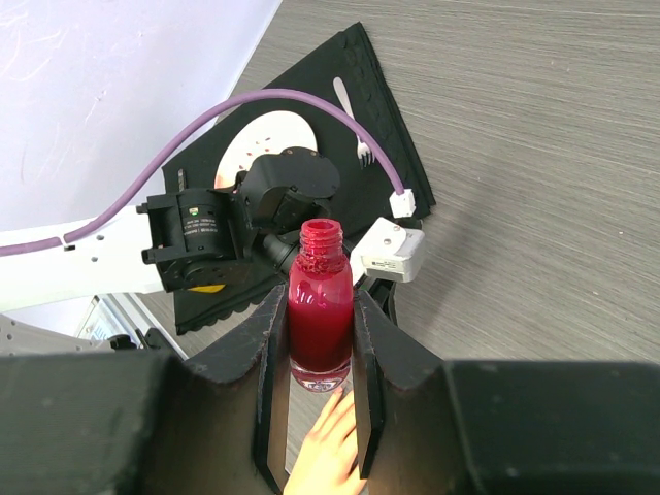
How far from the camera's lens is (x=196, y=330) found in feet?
2.174

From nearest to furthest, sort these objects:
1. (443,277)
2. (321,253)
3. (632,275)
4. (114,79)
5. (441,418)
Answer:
(441,418) < (321,253) < (632,275) < (443,277) < (114,79)

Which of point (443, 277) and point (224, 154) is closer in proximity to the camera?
point (443, 277)

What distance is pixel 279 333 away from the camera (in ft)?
0.328

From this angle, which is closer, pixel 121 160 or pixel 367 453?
pixel 367 453

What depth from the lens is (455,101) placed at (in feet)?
1.706

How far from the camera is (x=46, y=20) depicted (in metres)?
0.595

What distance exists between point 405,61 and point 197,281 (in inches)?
17.26

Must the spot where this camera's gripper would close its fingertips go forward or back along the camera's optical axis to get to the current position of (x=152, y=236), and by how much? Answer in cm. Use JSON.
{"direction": "forward", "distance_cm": 17.3}

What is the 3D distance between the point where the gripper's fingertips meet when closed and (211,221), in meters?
0.214

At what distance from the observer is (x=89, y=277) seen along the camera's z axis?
31.1 centimetres

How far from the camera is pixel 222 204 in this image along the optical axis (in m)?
0.352

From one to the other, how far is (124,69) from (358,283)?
2.044ft

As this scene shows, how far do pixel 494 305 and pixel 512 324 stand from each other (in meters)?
0.026

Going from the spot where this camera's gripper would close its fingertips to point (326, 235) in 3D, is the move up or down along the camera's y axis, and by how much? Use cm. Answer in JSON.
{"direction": "up", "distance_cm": 2.1}

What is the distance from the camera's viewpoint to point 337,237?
117 mm

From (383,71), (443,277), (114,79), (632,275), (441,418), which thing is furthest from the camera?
(114,79)

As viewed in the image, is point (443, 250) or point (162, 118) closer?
point (443, 250)

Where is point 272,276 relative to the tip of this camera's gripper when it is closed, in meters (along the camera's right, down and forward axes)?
(-0.083, 0.026, 0.443)

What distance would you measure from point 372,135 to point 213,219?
1.006ft

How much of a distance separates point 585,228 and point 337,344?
15.19 inches

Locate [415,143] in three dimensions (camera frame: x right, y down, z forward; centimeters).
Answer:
(11.1, -13.7, 53.6)

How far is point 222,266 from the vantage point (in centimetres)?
33.6

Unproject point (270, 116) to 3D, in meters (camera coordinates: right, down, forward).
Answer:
(-0.101, -0.218, 0.672)

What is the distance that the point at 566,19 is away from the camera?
47.2 centimetres

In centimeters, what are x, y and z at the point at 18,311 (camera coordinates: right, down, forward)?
(-58.5, 12.1, 74.6)

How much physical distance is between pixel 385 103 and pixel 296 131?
0.484ft
